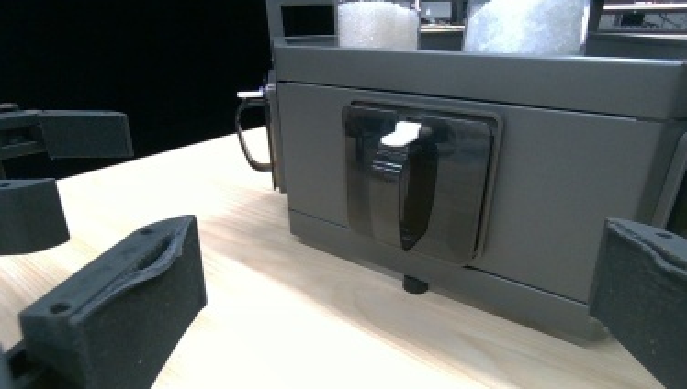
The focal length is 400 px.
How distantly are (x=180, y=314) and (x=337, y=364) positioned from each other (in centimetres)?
13.9

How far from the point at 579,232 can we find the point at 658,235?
113 millimetres

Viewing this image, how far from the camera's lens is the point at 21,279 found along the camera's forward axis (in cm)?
27.0

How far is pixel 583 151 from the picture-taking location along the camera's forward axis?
172 mm

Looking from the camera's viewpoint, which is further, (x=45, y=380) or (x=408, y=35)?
(x=408, y=35)

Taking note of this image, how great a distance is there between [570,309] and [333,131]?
16.6 centimetres

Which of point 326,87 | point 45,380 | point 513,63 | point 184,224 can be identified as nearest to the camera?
point 45,380

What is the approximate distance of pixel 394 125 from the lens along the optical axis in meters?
0.21

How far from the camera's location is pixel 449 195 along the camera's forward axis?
0.21m

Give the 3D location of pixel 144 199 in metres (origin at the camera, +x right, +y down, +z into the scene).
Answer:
(-0.194, 0.005, 0.394)

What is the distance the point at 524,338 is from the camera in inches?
8.53

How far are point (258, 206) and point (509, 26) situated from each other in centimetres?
25.9

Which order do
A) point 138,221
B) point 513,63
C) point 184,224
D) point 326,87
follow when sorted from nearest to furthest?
point 184,224
point 513,63
point 326,87
point 138,221

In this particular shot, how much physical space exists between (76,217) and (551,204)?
14.74 inches

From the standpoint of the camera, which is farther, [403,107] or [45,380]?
[403,107]

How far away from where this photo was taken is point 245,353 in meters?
0.21

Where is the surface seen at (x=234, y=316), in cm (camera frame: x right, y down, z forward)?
(-6.5, 7.3, 23.8)

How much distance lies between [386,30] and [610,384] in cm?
22.9

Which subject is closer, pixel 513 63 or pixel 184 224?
pixel 184 224

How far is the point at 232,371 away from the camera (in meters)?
0.20

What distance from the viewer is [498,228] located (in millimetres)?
206

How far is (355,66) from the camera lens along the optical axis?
22.6 cm

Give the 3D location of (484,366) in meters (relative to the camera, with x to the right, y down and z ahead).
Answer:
(0.072, 0.088, 0.200)
